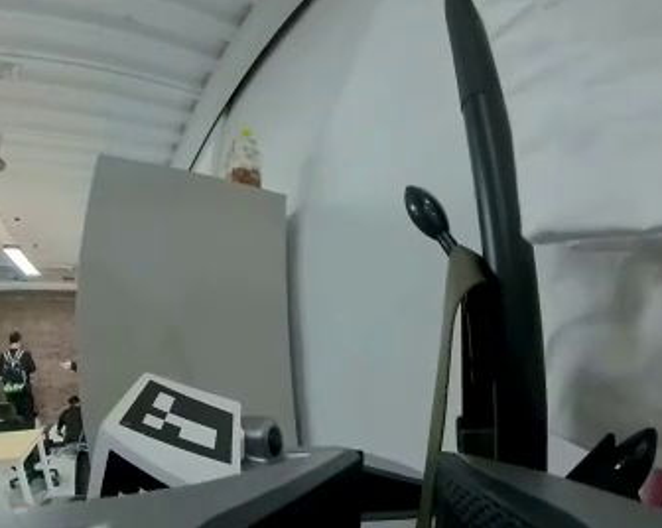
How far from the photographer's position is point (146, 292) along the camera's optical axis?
1.645 ft

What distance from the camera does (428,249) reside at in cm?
41.7

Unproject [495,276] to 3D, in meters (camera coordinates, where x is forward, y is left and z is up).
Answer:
(0.118, -0.072, -0.004)

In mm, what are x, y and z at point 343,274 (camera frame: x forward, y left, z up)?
(560, -23, -20)

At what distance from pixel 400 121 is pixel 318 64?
460 millimetres

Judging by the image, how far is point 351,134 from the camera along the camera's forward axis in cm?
60.9

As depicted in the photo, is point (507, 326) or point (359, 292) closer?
point (507, 326)

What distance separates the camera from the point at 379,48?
23.13 inches

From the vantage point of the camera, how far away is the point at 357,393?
0.492 meters

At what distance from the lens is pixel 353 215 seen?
0.562m

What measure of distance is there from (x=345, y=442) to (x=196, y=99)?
6.233 ft

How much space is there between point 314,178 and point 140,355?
49.8 centimetres

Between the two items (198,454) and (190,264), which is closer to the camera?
(198,454)

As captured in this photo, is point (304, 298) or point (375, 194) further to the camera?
point (304, 298)

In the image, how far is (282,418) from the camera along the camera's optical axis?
0.581 m

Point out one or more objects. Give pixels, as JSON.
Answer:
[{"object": "strap", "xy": [428, 471]}]

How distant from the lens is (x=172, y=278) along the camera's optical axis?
532mm

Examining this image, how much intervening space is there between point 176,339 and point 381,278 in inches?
14.72
